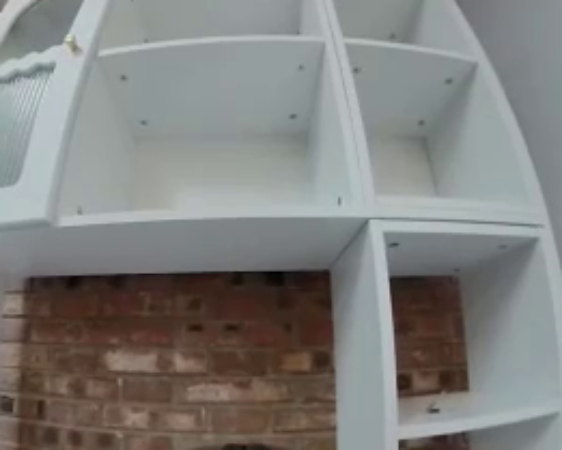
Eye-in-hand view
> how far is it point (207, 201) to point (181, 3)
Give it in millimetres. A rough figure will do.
499 millimeters
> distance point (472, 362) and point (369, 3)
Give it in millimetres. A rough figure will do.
817 millimeters
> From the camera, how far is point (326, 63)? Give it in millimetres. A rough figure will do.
528 millimeters
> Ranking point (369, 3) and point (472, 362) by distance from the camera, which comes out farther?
point (369, 3)
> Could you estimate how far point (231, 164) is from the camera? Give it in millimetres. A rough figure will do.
691 millimeters
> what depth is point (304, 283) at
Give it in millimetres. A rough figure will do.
666 millimeters
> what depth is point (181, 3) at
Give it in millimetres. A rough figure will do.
707 millimeters
